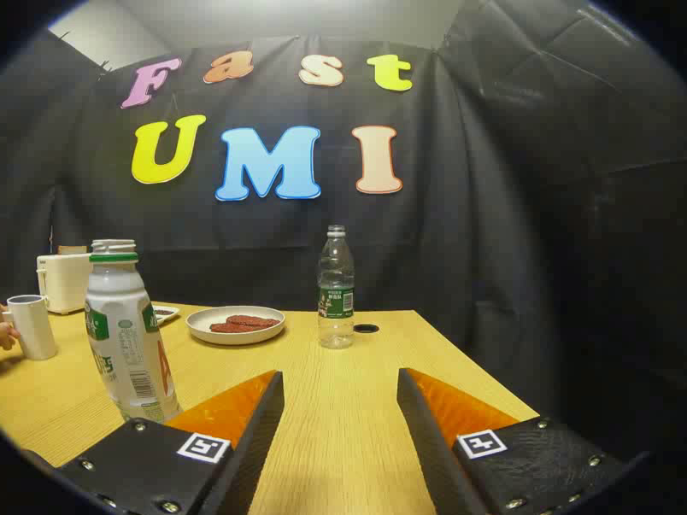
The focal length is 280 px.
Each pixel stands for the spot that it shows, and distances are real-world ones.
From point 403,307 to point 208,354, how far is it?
665 mm

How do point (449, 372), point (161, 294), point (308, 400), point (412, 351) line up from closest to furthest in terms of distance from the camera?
point (308, 400)
point (449, 372)
point (412, 351)
point (161, 294)

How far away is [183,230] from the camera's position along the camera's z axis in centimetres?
86.5

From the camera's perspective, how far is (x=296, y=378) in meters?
0.316

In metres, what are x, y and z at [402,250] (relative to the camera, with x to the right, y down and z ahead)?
(0.195, -0.026, 0.907)

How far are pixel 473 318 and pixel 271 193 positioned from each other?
82.9 cm

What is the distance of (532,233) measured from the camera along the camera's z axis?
0.738 m

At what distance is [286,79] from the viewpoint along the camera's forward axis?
3.055 feet

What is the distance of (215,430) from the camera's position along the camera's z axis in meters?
0.072

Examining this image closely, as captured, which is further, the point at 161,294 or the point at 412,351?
the point at 161,294

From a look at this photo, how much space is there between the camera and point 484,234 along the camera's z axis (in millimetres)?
842

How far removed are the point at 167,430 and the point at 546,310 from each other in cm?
90.5

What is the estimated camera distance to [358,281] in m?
0.906

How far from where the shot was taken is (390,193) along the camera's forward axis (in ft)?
3.031

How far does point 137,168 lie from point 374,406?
1230 millimetres

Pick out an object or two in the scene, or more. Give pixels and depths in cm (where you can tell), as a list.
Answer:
- cup [33,326]
- plate [236,325]: 47.4 cm
- pale toaster [63,282]
- clear water bottle [336,289]

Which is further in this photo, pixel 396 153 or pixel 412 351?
pixel 396 153

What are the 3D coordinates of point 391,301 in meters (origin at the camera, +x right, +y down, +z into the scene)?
(0.159, 0.168, 0.905)
